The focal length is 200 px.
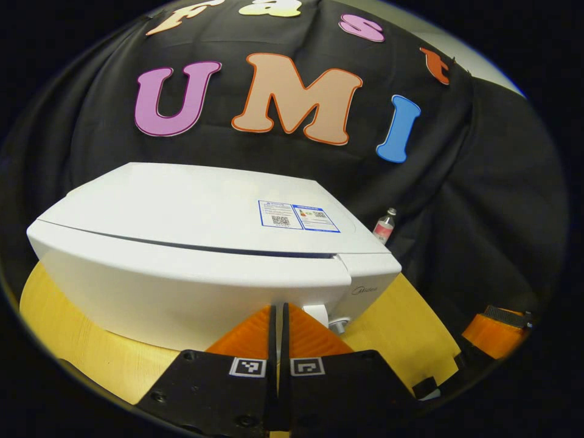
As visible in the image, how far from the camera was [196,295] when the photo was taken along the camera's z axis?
0.12 metres

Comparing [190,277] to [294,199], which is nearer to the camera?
[190,277]

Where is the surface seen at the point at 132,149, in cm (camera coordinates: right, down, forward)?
(-51.9, -26.7, 44.1)

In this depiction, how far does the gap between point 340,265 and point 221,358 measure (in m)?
0.12

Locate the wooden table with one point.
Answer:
(72,341)

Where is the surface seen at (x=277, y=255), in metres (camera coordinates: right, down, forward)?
(-0.012, 0.033, 0.152)

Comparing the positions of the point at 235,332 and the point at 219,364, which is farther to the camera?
the point at 235,332

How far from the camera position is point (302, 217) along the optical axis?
0.22 meters

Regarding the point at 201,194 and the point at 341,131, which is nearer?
the point at 201,194

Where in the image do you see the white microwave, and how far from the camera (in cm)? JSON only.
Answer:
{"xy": [193, 207], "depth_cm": 18.1}

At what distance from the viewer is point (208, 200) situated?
202mm

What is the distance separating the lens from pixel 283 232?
18.0cm

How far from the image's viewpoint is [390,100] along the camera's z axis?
1.469ft

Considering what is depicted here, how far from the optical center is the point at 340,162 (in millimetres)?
561

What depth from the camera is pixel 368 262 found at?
166 millimetres

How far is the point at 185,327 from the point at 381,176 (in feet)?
2.19

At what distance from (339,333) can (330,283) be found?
0.400ft

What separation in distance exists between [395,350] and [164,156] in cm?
85.7

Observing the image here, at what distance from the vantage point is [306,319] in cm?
11.2
